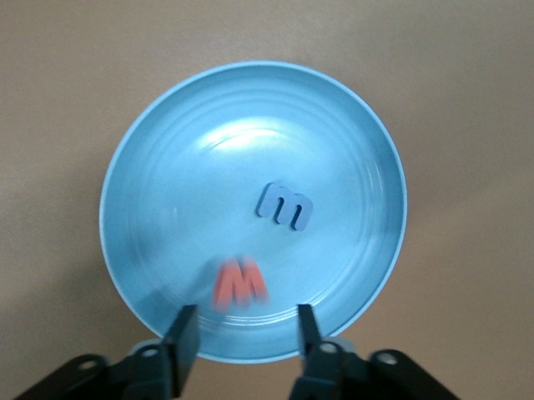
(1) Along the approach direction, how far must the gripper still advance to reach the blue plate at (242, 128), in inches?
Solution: 2.2 in
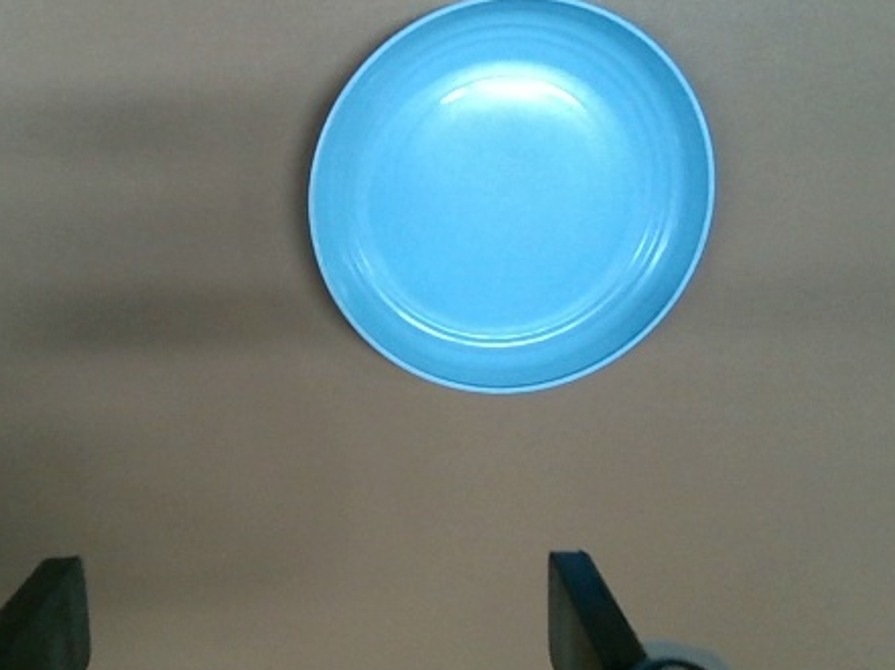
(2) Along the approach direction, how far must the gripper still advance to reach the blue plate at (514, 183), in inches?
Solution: 9.6 in
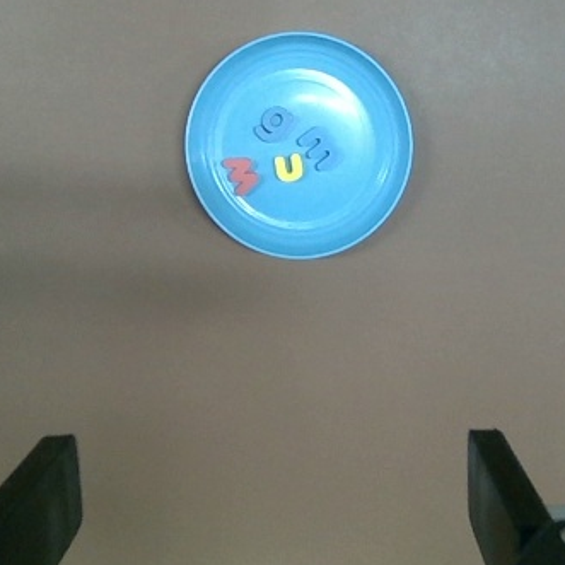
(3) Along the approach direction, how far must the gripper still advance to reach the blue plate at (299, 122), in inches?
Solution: 17.3 in
